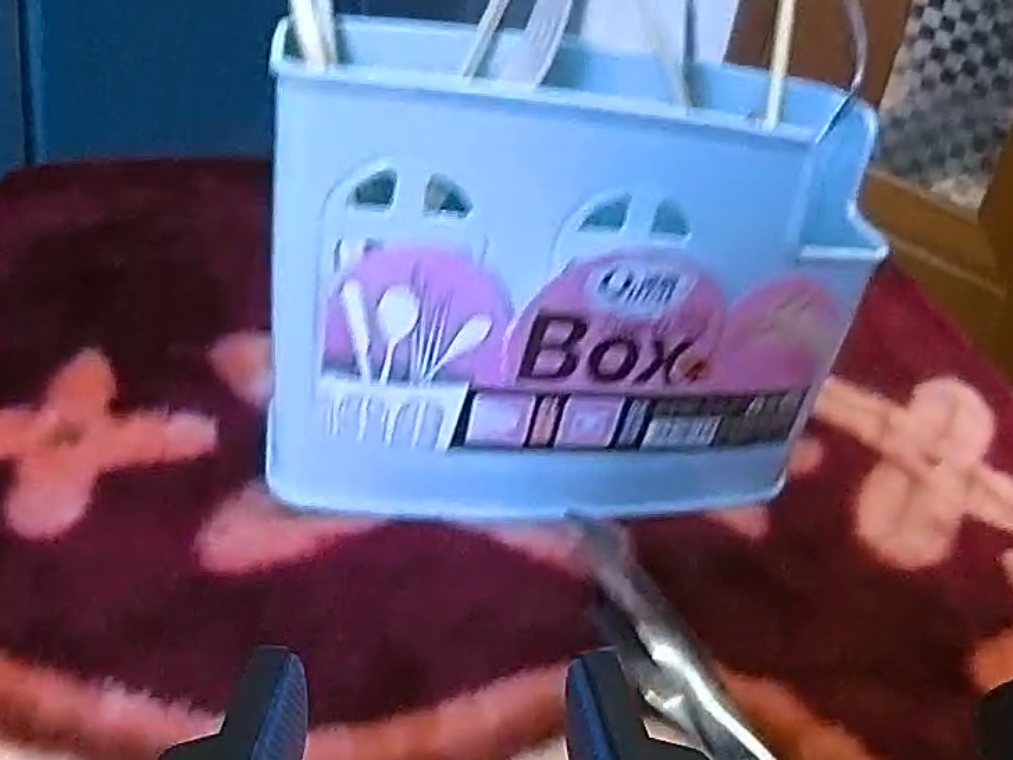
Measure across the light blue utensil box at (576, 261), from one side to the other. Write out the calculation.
Actual size ≈ 15.3 cm
Edges: (574, 511), (579, 41)
Size in the image = √((579 - 574)² + (511 - 41)²) = 470 px
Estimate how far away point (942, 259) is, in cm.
142.3
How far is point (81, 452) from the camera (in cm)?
27.7
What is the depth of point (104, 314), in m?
0.342
